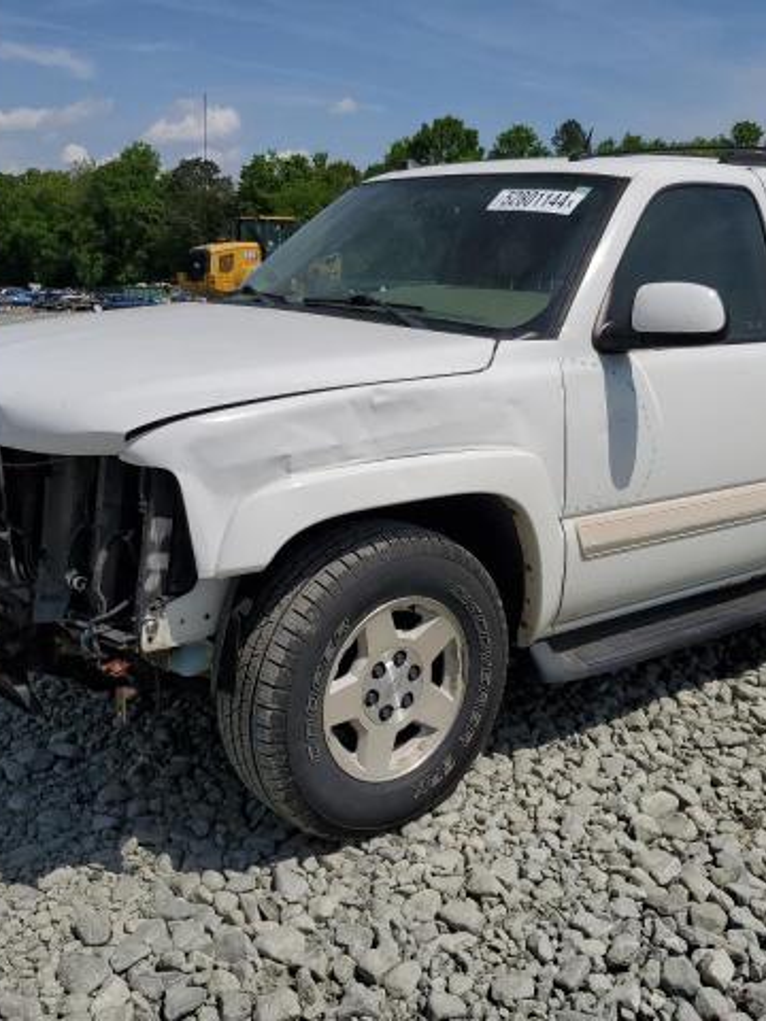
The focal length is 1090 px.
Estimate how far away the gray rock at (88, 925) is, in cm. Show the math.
Opposite edges: (70, 927), (112, 927)
True span ≈ 10.8 cm
Apparent span = 112 − 70 = 42 px
Depth = focal length × true span / apparent span = 1090 × 10.8 / 42 = 280.3 cm
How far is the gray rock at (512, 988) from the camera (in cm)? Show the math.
Opposite edges: (489, 987), (535, 987)
True span ≈ 11.0 cm
Apparent span = 535 − 489 = 46 px
Depth = focal length × true span / apparent span = 1090 × 11.0 / 46 = 260.7 cm
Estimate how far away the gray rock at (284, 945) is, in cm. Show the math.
Opposite edges: (254, 943), (306, 943)
True span ≈ 13.2 cm
Apparent span = 306 − 254 = 52 px
Depth = focal length × true span / apparent span = 1090 × 13.2 / 52 = 276.7 cm
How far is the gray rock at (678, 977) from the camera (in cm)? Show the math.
Opposite edges: (680, 955), (680, 996)
True span ≈ 9.9 cm
Apparent span = 996 − 955 = 41 px
Depth = focal length × true span / apparent span = 1090 × 9.9 / 41 = 263.2 cm
